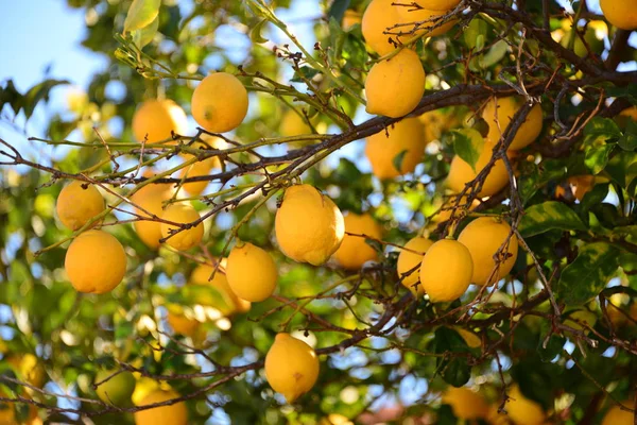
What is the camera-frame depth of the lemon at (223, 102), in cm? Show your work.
Edge pixels: (219, 72), (219, 133)
Real size across the view ≈ 7.0 cm
Apparent size = 133 − 72 = 61 px
Focal length ≈ 2130 px
Depth = focal length × real size / apparent size = 2130 × 7.0 / 61 = 244.4 cm
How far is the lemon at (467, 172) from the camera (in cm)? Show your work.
Edge pixels: (449, 187), (503, 160)
Real size across the view ≈ 7.3 cm
Apparent size = √((503 − 449)² + (187 − 160)²) = 60 px
Depth = focal length × real size / apparent size = 2130 × 7.3 / 60 = 259.1 cm
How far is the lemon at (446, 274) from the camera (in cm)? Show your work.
Edge pixels: (446, 238), (446, 302)
Real size across the view ≈ 7.0 cm
Apparent size = 302 − 238 = 64 px
Depth = focal length × real size / apparent size = 2130 × 7.0 / 64 = 233.0 cm
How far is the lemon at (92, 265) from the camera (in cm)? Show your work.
Edge pixels: (95, 229), (95, 293)
Real size across the view ≈ 7.3 cm
Apparent size = 293 − 229 = 64 px
Depth = focal length × real size / apparent size = 2130 × 7.3 / 64 = 243.0 cm
